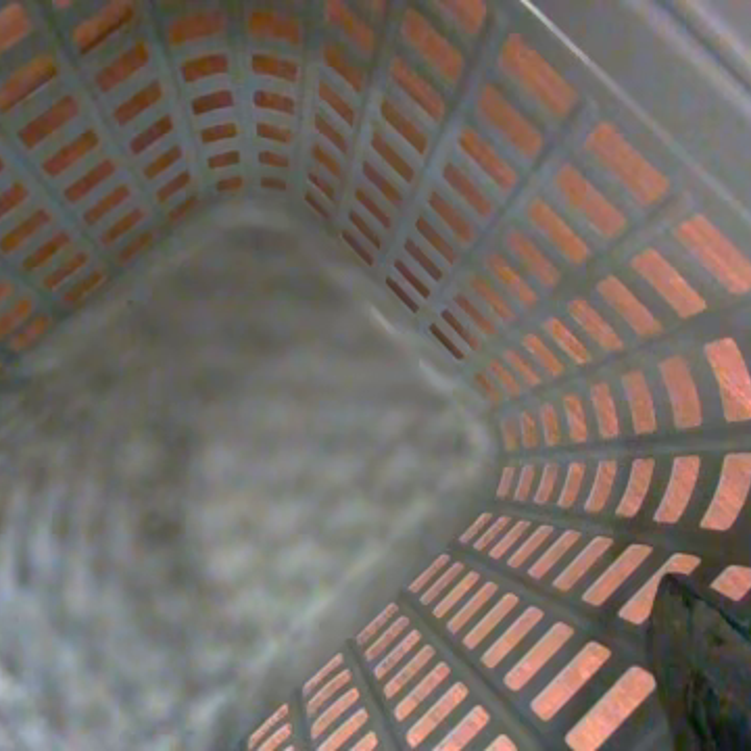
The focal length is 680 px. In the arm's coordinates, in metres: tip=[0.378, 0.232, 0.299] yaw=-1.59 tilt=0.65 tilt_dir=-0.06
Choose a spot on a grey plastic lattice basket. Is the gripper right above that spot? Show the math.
Grey plastic lattice basket: at (516, 263)
Spot straight below the gripper: (305, 538)
Gap right in the picture ≈ 0.080 m
Gap up in the picture ≈ 0.109 m
Picture right, in the arm's axes = (cos(yaw), sin(yaw)) = (cos(-1.59), sin(-1.59)) = (-0.019, -1.000)
Picture up, in the arm's axes = (-sin(yaw), cos(yaw)) = (1.000, -0.019)
Move = gap right × picture right + gap up × picture up = 0.080 × (-0.019, -1.000) + 0.109 × (1.000, -0.019) = (0.107, -0.082) m
Target = tip + move = (0.378, 0.232) + (0.107, -0.082) = (0.485, 0.150) m
Length of the move = √(0.107² + (-0.082)²) = 0.135 m
Lined up (within 0.02 m)? 0.135 ≥ 0.02, so no
